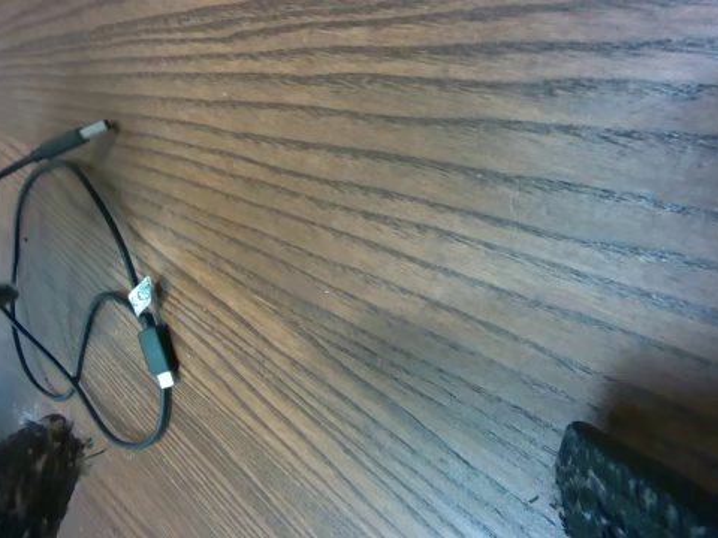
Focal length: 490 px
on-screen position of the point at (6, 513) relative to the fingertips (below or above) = below
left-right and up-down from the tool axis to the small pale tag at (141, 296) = 8.1 centimeters to the left, 2.9 centimeters down
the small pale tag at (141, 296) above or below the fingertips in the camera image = above
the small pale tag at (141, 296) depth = 21.3 centimeters
